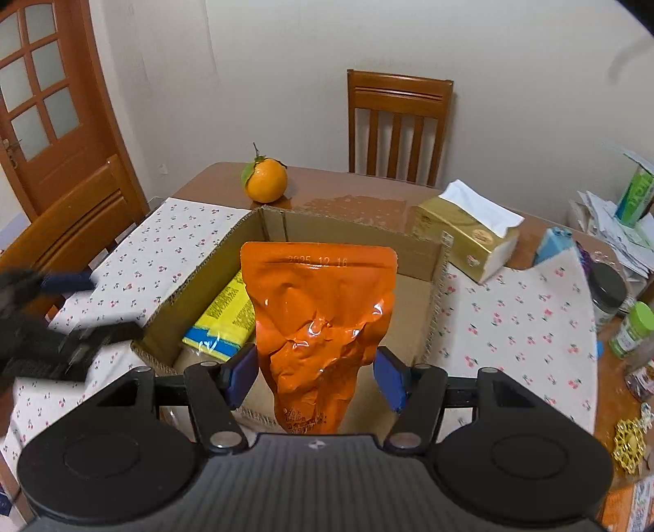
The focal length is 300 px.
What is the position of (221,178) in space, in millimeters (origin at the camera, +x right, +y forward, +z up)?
(-210, 627, 228)

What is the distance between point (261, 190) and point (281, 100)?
2.955 feet

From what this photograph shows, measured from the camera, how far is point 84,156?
4.635ft

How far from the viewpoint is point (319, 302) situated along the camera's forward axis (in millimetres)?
131

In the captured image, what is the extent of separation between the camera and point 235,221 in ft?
1.65

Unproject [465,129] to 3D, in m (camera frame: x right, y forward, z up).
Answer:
(0.562, 0.948, 0.569)

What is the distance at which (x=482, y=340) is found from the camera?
317mm

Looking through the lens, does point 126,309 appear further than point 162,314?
Yes

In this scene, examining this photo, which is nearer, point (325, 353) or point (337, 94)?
point (325, 353)

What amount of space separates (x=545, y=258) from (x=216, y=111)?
1.50 m

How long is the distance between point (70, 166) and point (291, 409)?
6.927 ft

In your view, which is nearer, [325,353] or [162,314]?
[325,353]

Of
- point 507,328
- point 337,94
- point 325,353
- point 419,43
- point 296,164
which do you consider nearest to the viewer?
point 325,353

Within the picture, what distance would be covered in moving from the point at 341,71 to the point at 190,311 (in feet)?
3.57

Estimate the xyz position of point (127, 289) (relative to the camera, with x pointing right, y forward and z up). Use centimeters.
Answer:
(-29.5, 41.0, -1.4)

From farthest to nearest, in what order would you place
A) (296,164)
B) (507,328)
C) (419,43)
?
(296,164) > (419,43) > (507,328)

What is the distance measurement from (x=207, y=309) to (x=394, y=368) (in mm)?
278

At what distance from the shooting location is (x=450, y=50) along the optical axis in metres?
0.75

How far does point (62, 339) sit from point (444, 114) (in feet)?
3.77

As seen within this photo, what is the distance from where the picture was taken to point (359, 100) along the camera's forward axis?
97.1 centimetres

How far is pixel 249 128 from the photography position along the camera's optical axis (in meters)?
1.31

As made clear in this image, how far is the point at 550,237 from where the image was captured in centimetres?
33.3

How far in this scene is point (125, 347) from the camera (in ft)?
1.11
